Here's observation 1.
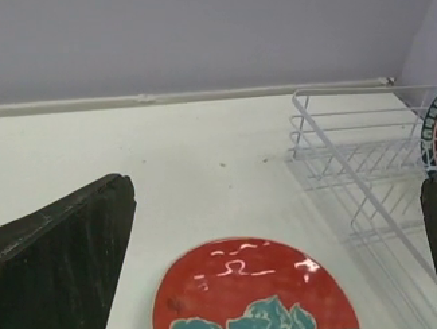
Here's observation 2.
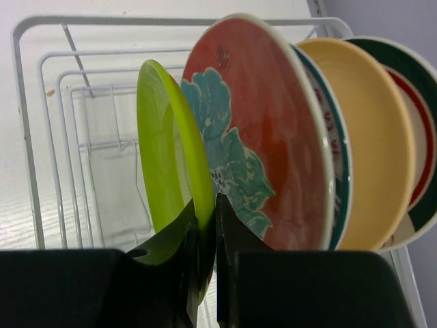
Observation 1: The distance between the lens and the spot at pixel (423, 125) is 0.774 m.
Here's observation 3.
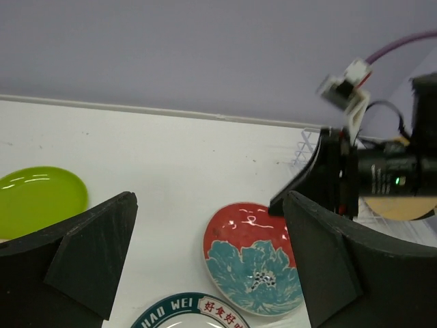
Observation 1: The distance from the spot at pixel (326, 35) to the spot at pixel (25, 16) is 0.496 m.
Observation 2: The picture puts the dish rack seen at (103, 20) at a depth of 0.211 m.
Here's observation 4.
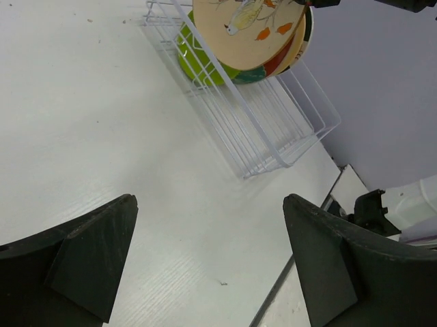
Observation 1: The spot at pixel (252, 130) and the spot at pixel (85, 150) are 0.250 m apart.
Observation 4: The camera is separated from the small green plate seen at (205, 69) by 0.495 m.
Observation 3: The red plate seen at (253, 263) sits 0.474 m from the camera.
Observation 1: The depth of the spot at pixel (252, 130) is 0.818 m.
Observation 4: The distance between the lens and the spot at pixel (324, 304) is 0.091 m.
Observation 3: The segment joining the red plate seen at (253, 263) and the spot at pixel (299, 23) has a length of 0.550 m.
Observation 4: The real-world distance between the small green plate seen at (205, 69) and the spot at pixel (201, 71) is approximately 0.012 m.
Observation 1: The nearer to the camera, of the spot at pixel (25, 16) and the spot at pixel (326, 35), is the spot at pixel (25, 16).
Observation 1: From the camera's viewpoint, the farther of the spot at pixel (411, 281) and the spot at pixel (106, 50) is the spot at pixel (106, 50).
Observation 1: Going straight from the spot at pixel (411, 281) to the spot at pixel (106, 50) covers 0.524 m.
